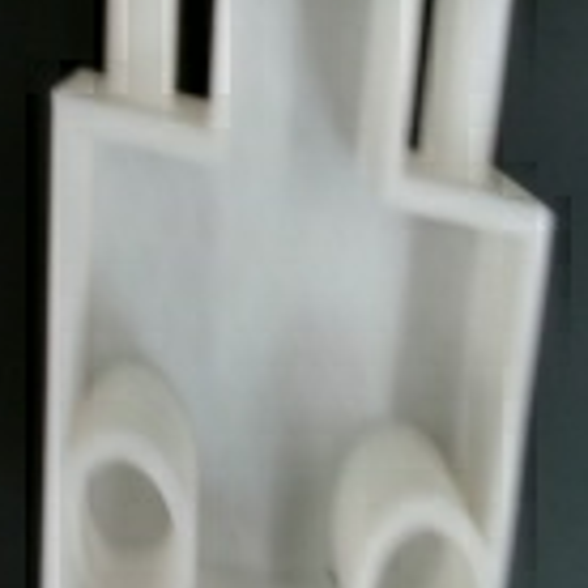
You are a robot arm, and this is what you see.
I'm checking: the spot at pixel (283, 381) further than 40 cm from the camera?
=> No
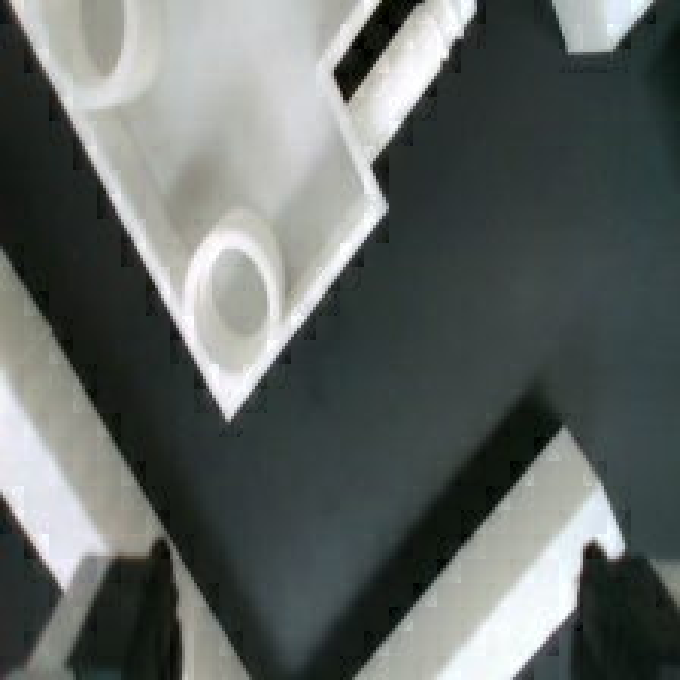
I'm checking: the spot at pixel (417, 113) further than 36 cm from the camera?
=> No
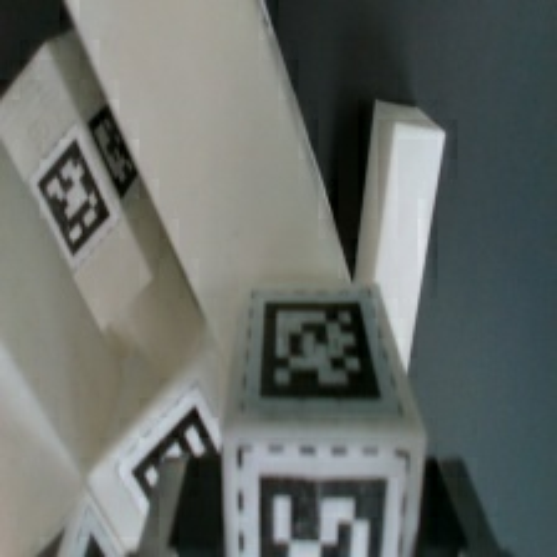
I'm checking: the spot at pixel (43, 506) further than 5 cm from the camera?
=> Yes
